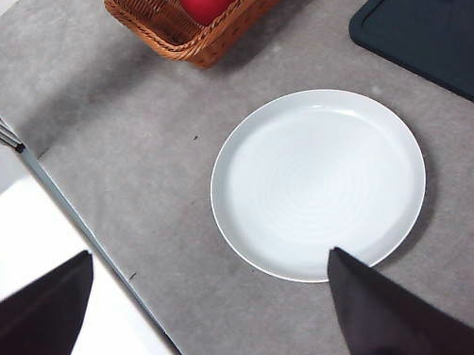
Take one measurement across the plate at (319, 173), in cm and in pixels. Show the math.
Actual span ≈ 18.4 cm
Edge pixels: (216, 218), (419, 150)
Span in the image = √((419 - 216)² + (218 - 150)²) = 214 px
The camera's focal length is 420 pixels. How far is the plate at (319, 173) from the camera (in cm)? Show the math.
Depth = focal length · actual span / span in the image = 420 · 18.4 / 214 = 36.1 cm
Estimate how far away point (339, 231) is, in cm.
36.1
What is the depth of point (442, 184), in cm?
35.0
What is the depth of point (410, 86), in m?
0.399
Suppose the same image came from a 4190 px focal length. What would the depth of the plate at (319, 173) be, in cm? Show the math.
Depth = focal length · actual span / span in the image = 4190 · 18.4 / 214 = 360.3 cm
